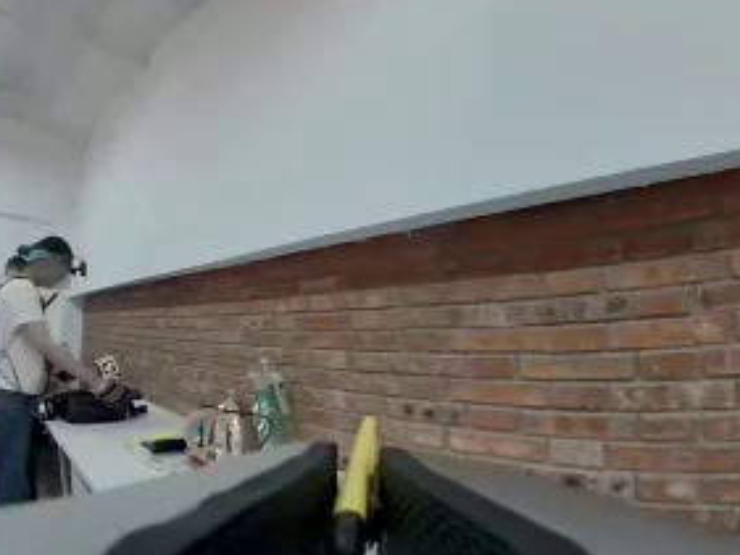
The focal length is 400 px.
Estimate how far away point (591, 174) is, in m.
0.627
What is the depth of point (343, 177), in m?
1.022
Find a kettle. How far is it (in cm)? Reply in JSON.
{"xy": [219, 432], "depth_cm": 100.8}
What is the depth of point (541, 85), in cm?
69.9
